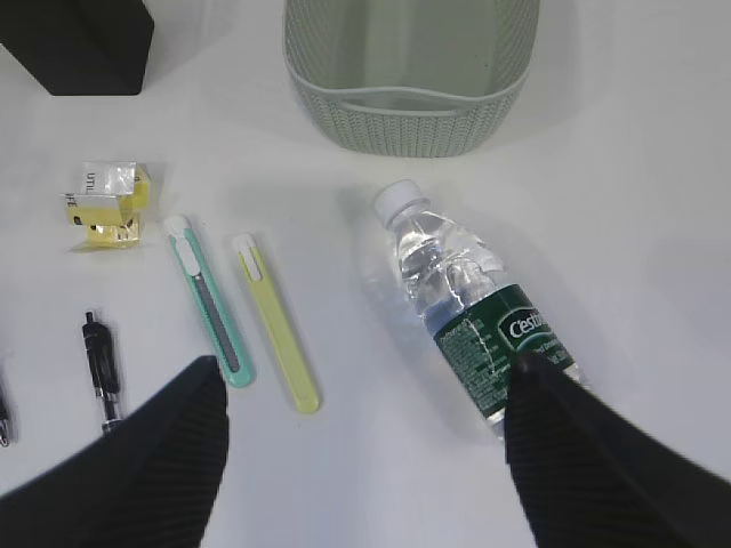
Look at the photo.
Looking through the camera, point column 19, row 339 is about 37.9 cm away.
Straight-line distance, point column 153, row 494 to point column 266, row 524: 28.2 cm.
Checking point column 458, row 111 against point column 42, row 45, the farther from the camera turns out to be point column 42, row 45.
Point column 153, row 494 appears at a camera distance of 8.1 cm.
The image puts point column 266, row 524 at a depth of 33.2 cm.
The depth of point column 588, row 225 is 38.2 cm.
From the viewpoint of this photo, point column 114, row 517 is 6.8 cm away.
